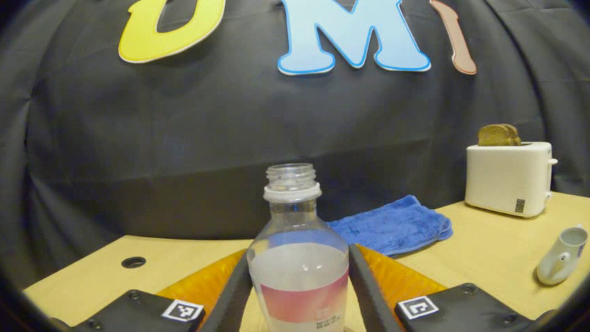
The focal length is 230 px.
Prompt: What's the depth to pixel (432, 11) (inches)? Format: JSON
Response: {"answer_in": 16.9}

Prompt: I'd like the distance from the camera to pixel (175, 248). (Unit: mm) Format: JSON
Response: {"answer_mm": 410}

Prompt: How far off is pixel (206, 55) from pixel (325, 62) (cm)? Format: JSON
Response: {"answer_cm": 26.2}

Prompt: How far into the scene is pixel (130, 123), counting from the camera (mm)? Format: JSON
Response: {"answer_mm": 396}

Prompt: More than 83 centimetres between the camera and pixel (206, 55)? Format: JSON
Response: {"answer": false}

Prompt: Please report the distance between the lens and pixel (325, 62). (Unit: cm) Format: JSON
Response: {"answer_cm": 41.9}

